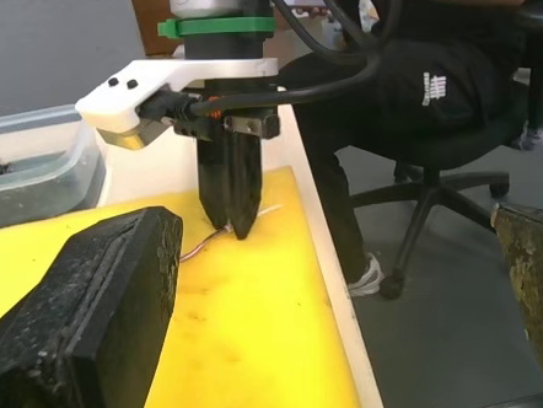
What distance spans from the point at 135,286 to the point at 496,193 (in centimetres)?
147.6

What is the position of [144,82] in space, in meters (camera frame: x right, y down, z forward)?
(-0.067, -0.064, 0.257)

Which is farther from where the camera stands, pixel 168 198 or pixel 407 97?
pixel 407 97

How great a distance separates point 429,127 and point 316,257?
26.91 inches

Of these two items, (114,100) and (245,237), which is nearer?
(114,100)

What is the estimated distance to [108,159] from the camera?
1.542ft

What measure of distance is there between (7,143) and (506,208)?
52.5 cm

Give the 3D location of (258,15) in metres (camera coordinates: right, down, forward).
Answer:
(-0.007, -0.111, 0.282)

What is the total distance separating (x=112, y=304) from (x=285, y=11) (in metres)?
0.264

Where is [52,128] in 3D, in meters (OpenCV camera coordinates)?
(-0.225, -0.078, 0.504)

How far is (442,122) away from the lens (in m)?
0.886

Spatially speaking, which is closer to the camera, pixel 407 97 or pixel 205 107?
pixel 205 107

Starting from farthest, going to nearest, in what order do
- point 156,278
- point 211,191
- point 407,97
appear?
point 407,97
point 211,191
point 156,278

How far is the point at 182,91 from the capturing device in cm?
27.6

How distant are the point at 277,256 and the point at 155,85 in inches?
4.80

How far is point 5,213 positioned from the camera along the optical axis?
1.272ft

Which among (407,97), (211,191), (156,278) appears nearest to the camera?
(156,278)

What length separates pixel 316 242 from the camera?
308 millimetres

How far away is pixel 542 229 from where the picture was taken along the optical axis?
81 millimetres

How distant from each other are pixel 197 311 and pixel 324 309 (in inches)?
2.76

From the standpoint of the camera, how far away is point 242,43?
284 mm

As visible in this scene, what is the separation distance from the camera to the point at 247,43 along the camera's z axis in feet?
0.935

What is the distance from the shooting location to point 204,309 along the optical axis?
271 millimetres
